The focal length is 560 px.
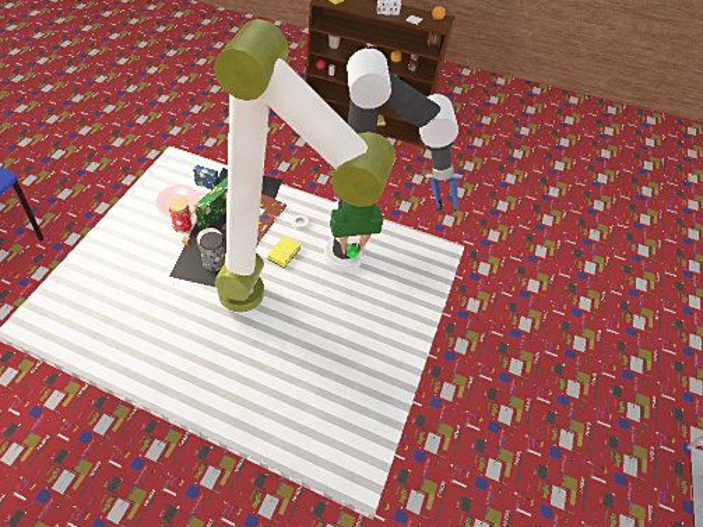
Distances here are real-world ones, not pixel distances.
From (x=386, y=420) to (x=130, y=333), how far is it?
75.7 centimetres

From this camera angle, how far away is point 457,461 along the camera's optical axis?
2419 millimetres

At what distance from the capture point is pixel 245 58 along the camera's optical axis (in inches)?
39.38

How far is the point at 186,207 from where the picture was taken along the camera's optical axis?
5.761 ft

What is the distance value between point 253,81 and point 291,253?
32.11 inches

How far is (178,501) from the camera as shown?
85.38 inches

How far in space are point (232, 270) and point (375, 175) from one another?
0.603 metres

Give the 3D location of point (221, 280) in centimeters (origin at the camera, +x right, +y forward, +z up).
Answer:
(-37.3, 157.2, -4.6)

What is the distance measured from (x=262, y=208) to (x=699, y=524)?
2098 mm

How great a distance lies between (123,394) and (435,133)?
1073mm

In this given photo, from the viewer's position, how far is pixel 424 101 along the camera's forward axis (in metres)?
1.416

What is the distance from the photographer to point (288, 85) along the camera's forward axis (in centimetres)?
106.4

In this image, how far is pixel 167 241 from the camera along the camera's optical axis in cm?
179.7

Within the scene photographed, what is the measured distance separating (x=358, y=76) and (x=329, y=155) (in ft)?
0.794

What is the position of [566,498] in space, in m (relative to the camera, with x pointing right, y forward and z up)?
(0.847, 2.388, -0.935)

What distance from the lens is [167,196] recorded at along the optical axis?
1910mm

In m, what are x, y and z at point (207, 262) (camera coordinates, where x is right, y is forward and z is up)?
(-0.449, 1.708, 0.006)

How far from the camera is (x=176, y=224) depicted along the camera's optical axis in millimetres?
1786
